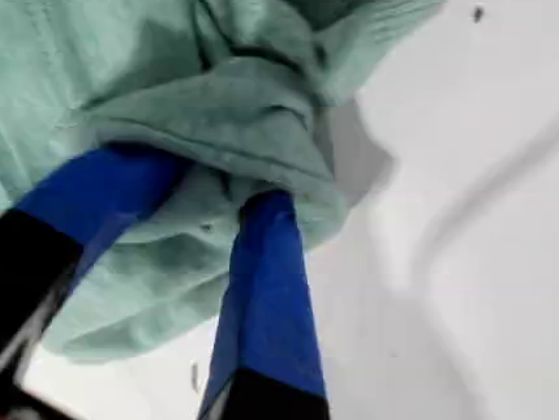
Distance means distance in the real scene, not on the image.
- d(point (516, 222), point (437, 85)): 1.6 in
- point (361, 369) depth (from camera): 7.7 in
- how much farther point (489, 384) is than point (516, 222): 1.0 in
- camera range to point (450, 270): 6.8 in
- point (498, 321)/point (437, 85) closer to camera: Point (437, 85)
